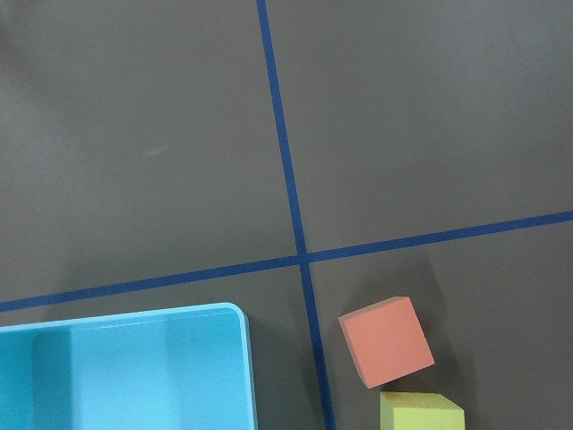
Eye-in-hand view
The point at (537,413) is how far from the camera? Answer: About 41.4 centimeters.
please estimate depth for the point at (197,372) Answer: About 42.6 centimeters.
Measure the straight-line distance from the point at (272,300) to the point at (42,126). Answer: About 32.7 centimeters.
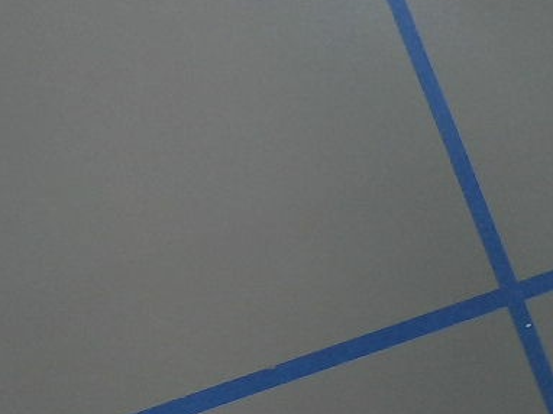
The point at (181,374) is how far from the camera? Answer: About 34.7 centimeters.
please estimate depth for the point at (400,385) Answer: About 35.8 centimeters.
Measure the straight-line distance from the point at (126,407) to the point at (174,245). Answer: About 8.7 centimeters.
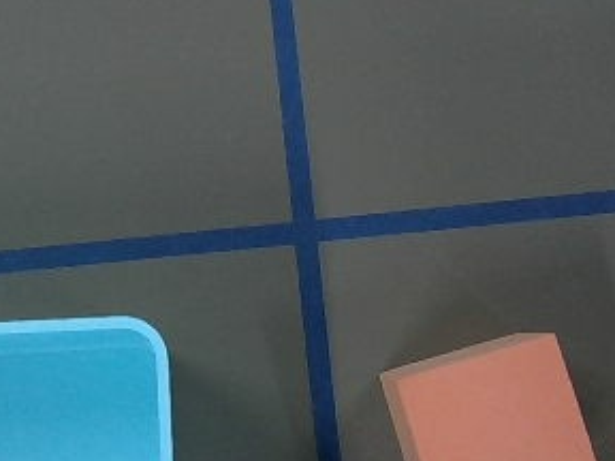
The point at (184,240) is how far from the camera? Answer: About 44.8 centimeters.
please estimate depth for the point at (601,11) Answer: About 46.6 centimeters.
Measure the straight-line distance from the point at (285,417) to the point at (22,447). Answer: About 11.8 centimeters.
